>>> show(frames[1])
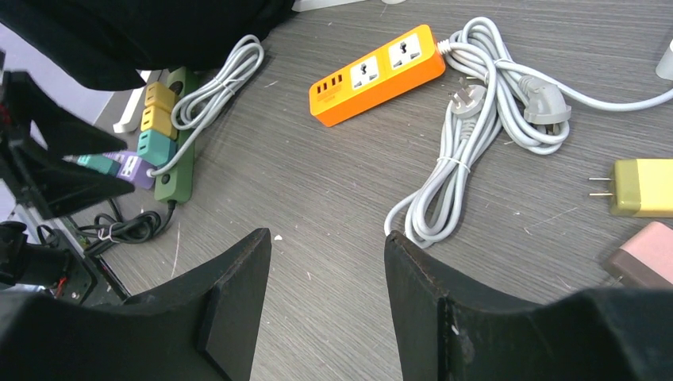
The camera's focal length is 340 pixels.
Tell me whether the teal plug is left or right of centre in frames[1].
left
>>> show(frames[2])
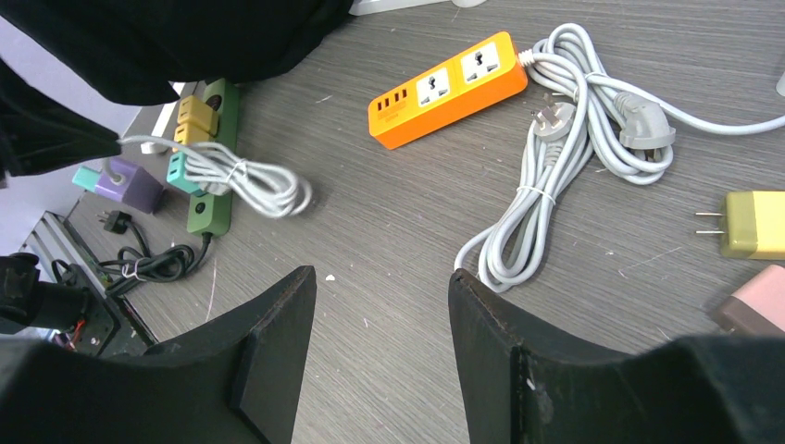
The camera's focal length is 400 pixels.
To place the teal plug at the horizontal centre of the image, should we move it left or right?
right
